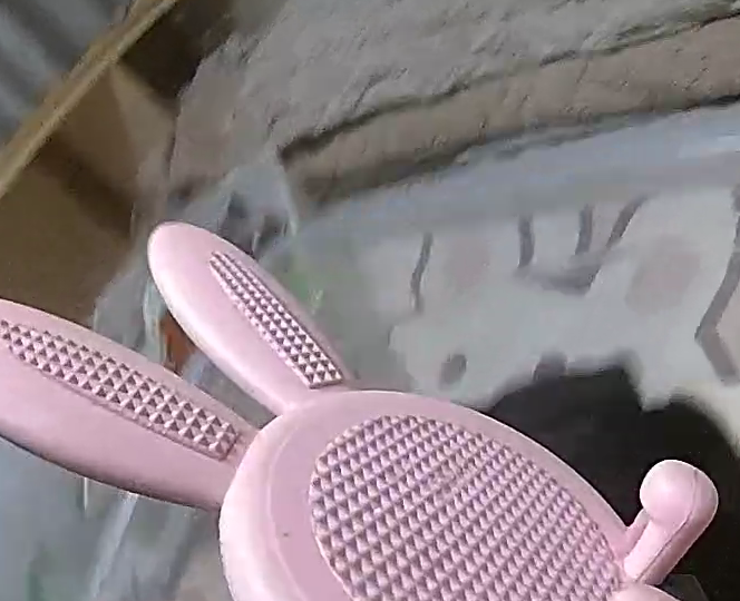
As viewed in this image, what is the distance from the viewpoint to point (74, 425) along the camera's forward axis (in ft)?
0.299

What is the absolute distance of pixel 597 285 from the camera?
17.59 inches

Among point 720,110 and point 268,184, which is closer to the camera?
point 720,110

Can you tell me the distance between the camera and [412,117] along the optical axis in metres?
0.661

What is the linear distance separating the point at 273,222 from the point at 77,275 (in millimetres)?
593

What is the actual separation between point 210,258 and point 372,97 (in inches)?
22.10

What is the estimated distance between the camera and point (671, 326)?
0.383 metres

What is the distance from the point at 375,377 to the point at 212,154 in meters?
0.492

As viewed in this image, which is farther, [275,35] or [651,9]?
[275,35]

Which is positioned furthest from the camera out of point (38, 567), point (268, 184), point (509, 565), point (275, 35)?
point (275, 35)

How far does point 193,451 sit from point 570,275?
0.411 metres

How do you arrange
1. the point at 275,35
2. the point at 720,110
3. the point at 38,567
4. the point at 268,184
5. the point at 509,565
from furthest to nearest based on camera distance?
the point at 275,35, the point at 268,184, the point at 38,567, the point at 720,110, the point at 509,565

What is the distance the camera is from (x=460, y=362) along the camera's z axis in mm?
491

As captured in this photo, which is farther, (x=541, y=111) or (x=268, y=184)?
(x=268, y=184)

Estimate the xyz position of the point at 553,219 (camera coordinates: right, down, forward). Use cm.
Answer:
(13.9, -6.4, 51.7)

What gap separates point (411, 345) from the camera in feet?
1.752

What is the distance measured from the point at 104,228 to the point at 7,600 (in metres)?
0.741

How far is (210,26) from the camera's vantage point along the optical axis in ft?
3.980

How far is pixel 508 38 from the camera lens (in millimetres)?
587

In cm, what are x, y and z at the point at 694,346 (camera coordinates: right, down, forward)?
(18.6, 2.3, 36.4)

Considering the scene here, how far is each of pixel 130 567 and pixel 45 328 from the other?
573 millimetres

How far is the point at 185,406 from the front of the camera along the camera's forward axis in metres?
0.101

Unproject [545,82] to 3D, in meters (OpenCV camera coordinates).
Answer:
(0.147, -0.198, 0.579)
